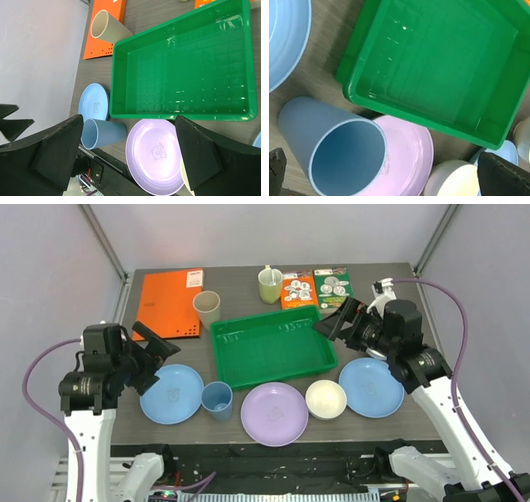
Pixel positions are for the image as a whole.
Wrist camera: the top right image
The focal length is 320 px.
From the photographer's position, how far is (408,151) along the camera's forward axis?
53.3 centimetres

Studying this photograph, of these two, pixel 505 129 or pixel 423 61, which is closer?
pixel 423 61

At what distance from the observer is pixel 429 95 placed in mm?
533

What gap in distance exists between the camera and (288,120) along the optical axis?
352mm

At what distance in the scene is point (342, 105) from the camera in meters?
0.436

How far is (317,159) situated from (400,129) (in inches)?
6.76

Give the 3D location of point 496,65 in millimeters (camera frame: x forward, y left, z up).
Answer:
(625, -187, 62)

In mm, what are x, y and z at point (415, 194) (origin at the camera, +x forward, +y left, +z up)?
(545, -28, -168)

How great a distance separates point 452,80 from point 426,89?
6.1cm

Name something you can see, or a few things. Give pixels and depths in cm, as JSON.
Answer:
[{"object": "blue cup", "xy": [342, 151], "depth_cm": 36.9}]

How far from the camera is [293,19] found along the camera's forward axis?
1.152ft

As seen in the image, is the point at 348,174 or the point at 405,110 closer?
the point at 348,174

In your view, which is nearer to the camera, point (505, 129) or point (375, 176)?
point (375, 176)

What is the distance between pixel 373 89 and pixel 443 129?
124 millimetres

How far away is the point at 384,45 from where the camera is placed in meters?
0.447

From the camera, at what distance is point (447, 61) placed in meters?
0.538

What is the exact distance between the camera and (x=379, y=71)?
0.454 m

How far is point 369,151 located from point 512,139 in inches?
19.67
